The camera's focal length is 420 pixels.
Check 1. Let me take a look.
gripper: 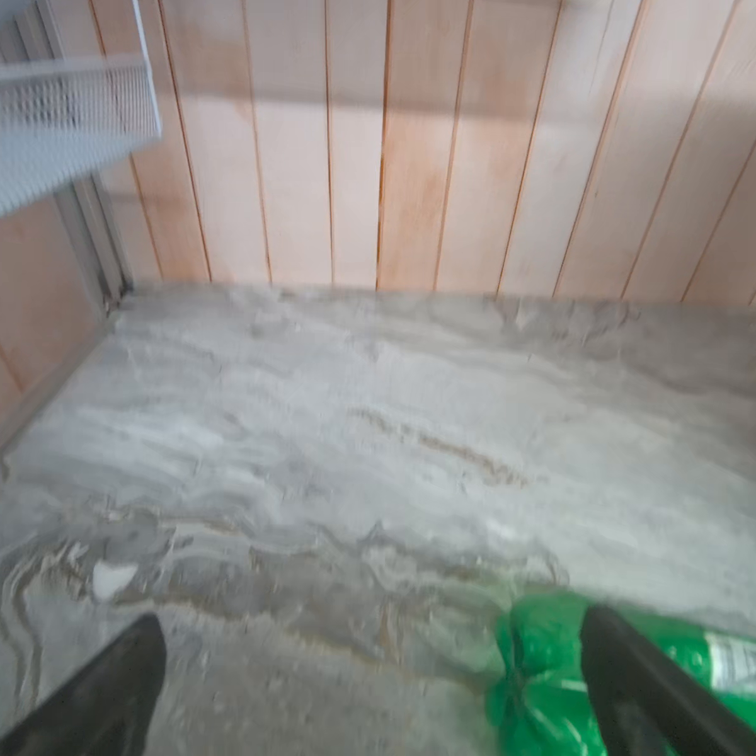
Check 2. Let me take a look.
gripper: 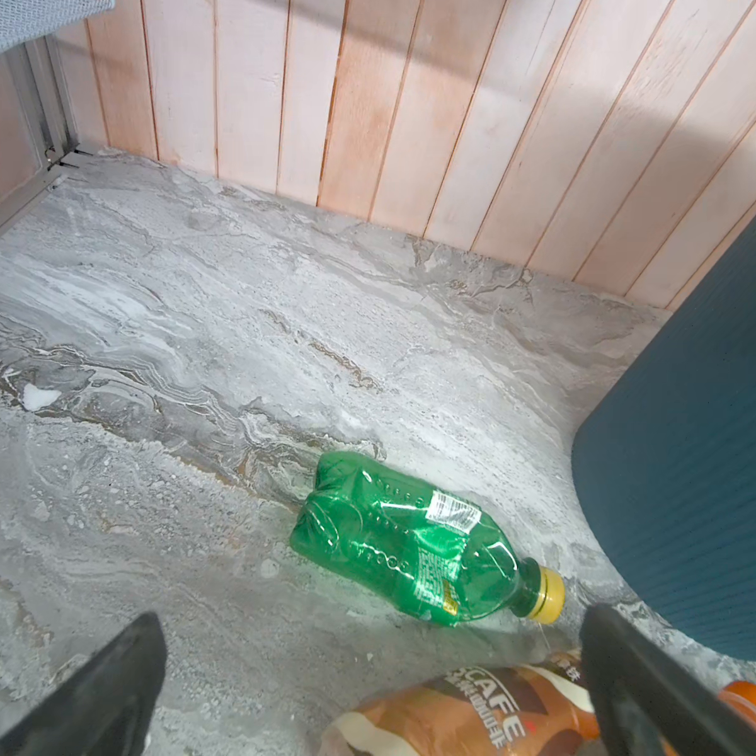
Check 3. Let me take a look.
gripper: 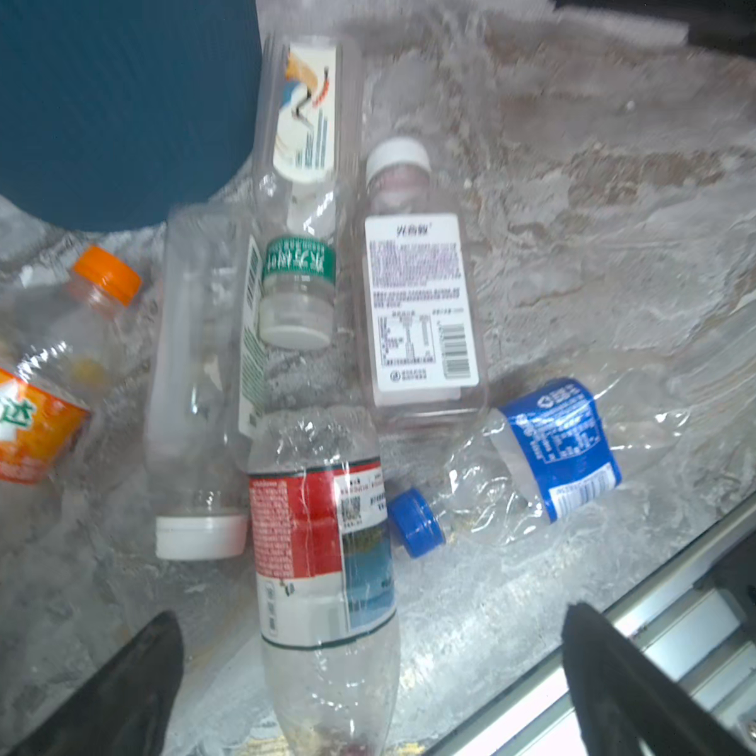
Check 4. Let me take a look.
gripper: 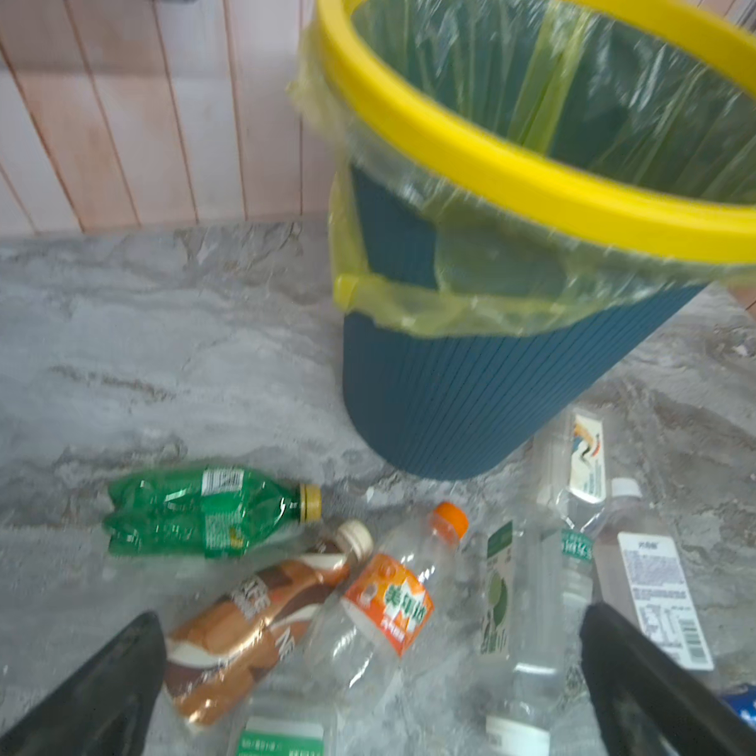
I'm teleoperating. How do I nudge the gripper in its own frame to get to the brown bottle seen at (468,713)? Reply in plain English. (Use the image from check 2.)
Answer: Roughly 41 mm to the right, 102 mm down and 39 mm forward.
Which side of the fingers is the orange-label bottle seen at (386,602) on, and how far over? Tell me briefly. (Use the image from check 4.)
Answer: Should be 12 mm to the right.
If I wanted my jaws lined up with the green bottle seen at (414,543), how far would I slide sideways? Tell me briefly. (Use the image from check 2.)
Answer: Roughly 25 mm to the right.
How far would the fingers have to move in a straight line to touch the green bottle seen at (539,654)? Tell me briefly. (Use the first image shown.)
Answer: About 84 mm from the green bottle seen at (539,654).
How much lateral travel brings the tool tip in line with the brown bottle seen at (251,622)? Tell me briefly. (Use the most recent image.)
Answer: 76 mm to the left, roughly.
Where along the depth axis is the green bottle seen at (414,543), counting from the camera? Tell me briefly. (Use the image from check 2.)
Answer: 235 mm, roughly.
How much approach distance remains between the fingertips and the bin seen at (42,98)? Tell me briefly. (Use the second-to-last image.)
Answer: About 153 mm along the axis.
